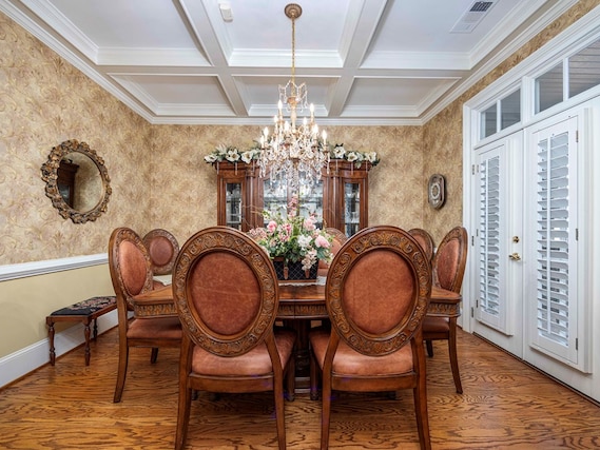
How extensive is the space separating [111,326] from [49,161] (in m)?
1.86

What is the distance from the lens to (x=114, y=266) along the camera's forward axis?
1847 millimetres

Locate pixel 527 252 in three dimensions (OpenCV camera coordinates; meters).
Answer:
(1.83, 0.22, 2.48)

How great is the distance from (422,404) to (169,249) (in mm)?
3218

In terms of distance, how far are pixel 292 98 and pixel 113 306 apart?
233 centimetres

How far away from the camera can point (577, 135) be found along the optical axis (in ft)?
6.59

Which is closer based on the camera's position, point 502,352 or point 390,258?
point 390,258

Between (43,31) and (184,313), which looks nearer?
(184,313)

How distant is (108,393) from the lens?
2.07 meters

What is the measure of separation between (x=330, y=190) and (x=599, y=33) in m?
2.70

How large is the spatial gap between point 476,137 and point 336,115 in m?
1.79

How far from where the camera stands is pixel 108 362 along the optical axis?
8.37ft

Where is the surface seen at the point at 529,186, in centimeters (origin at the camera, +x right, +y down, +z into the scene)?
(183, -31, 246)

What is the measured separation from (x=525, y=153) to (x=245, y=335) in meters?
2.56

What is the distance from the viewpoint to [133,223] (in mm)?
3940

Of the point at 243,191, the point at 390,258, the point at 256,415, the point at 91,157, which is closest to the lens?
the point at 390,258

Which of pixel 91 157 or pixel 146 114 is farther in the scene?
pixel 146 114

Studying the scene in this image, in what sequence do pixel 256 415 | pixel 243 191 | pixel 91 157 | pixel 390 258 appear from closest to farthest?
pixel 390 258 < pixel 256 415 < pixel 91 157 < pixel 243 191

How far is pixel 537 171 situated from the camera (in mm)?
2372

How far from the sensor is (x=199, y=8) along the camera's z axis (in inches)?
86.8

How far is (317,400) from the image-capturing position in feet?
6.45

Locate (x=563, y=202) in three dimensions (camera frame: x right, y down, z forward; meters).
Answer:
(1.83, -0.15, 2.14)

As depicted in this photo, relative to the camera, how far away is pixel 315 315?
5.36 feet
